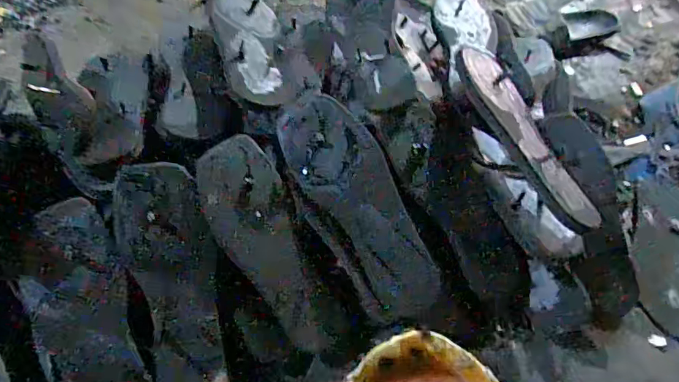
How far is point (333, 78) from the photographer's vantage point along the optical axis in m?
0.560

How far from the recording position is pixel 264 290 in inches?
19.66

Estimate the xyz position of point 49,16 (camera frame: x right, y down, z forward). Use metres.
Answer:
(-0.520, -0.313, 0.848)

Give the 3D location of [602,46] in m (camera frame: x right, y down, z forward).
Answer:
(0.466, -0.256, 0.839)

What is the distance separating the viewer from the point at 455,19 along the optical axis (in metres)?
0.660

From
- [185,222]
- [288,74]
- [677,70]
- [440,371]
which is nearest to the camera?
[440,371]

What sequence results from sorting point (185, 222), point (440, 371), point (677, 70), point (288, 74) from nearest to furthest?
point (440, 371)
point (185, 222)
point (288, 74)
point (677, 70)

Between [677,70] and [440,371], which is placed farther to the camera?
[677,70]

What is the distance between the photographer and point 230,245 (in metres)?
0.493

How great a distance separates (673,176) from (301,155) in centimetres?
54.9

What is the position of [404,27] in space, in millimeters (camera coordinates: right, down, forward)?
(92, -231, 670)

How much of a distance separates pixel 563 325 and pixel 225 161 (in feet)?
1.335

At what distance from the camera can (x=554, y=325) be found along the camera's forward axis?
20.39 inches

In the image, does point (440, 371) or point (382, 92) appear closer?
point (440, 371)

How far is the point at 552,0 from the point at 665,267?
0.560m

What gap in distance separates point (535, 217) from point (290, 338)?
11.55 inches

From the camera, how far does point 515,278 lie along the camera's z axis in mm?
538

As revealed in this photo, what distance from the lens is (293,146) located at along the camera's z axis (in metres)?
0.514

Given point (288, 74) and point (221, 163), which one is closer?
point (221, 163)

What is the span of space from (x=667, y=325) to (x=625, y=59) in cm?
48.1

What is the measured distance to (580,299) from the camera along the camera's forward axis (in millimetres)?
522

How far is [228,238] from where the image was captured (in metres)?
0.493

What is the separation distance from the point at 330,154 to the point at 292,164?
0.042 metres
